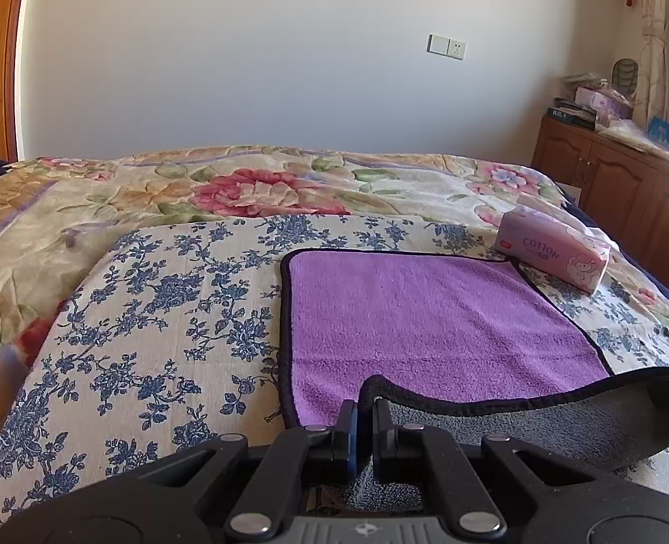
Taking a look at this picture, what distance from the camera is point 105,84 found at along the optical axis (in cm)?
129.6

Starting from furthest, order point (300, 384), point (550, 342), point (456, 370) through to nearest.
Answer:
point (550, 342) → point (456, 370) → point (300, 384)

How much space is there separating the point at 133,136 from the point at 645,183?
2031 millimetres

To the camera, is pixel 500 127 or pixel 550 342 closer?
pixel 550 342

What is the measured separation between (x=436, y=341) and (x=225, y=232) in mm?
293

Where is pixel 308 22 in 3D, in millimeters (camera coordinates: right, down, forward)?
(-124, -1018, 1336)

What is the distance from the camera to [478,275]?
0.415m

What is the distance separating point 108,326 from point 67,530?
0.900 feet

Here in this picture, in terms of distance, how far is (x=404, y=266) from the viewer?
41.5cm

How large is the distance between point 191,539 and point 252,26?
1.663 m

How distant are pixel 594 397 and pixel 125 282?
0.406 m

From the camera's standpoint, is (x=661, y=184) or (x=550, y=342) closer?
(x=550, y=342)

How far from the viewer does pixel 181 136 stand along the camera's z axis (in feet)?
4.879

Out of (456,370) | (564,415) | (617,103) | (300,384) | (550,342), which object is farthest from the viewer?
(617,103)

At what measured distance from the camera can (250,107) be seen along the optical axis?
4.864 feet

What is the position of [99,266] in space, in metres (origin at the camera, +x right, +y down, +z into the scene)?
(-0.258, -0.014, 0.369)

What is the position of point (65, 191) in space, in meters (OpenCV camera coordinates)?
(-0.497, -0.163, 0.579)

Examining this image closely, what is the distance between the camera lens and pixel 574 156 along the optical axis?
144.8cm

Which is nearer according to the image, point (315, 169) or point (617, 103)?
point (315, 169)

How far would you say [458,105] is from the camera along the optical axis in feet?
5.211

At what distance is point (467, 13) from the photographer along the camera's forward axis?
1365 millimetres

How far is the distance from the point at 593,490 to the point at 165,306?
32.7 cm

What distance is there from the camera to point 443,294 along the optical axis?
36.8 cm
